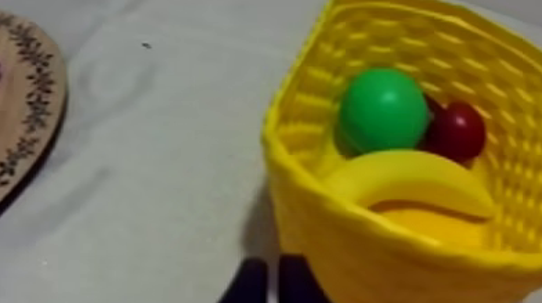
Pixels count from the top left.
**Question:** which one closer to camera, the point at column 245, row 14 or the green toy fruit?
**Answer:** the green toy fruit

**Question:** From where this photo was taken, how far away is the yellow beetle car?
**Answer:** no yellow beetle car in view

